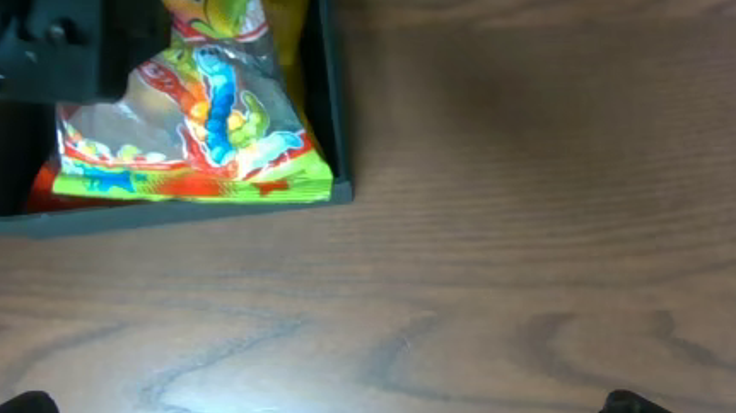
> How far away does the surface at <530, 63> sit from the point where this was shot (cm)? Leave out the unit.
35.6
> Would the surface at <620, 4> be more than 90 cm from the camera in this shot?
No.
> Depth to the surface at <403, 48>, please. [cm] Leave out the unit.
35.6
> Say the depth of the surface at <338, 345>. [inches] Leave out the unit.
13.1
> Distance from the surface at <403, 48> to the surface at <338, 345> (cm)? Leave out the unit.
18.9
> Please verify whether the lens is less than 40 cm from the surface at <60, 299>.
Yes.
